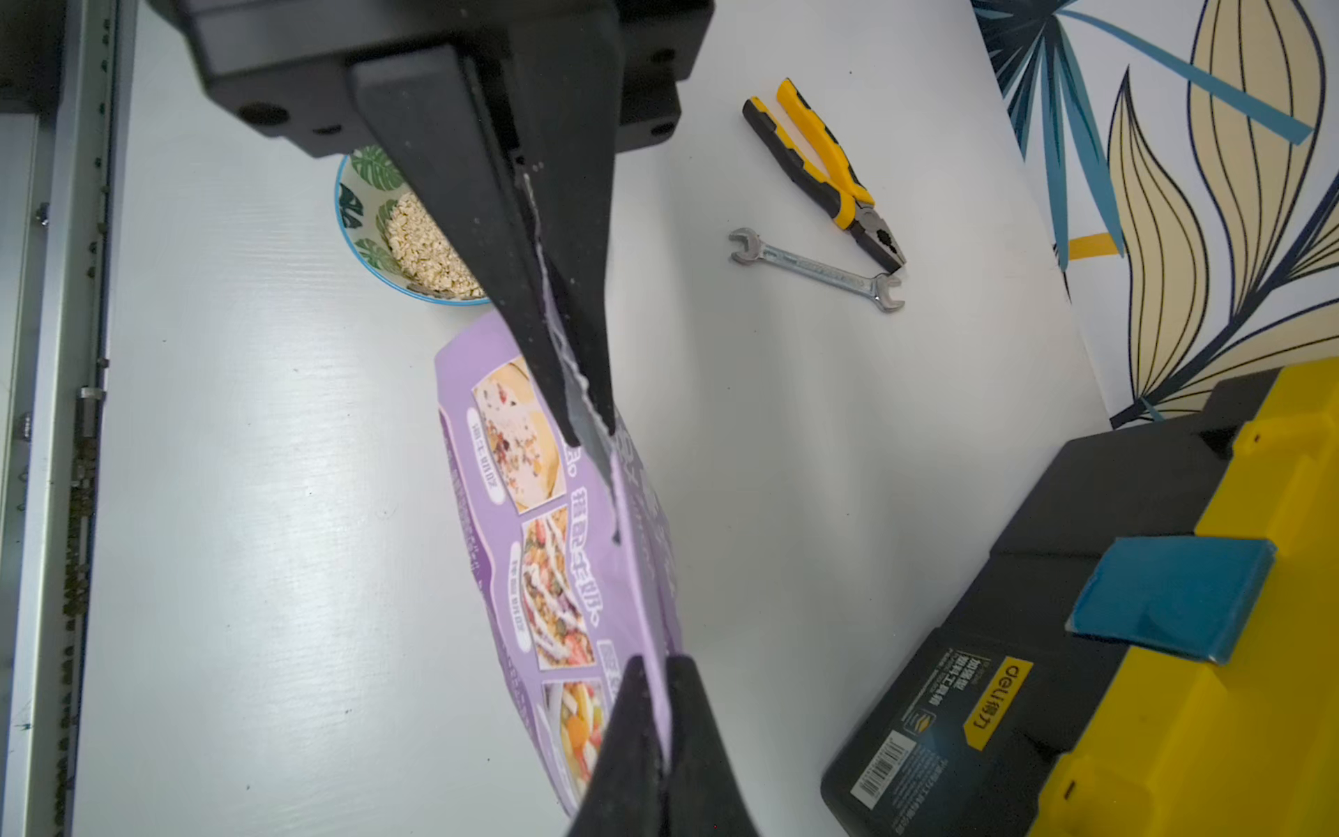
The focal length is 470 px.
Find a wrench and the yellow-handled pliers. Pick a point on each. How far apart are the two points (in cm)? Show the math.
Wrench: pixel (755, 251), depth ≈ 35.9 cm
Yellow-handled pliers: pixel (834, 190), depth ≈ 37.5 cm
Offset across the image ≈ 8.3 cm
Depth offset = 37.5 - 35.9 = 1.6 cm
Total distance = sqrt(offset across the image^2 + depth offset^2) = sqrt(8.3^2 + 1.6^2) = 8.5 cm
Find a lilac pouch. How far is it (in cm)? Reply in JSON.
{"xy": [565, 542], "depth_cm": 13.1}
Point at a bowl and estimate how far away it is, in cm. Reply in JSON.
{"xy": [369, 181], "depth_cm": 26.7}
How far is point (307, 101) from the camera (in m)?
0.088
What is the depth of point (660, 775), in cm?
6.8
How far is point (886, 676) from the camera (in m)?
0.317
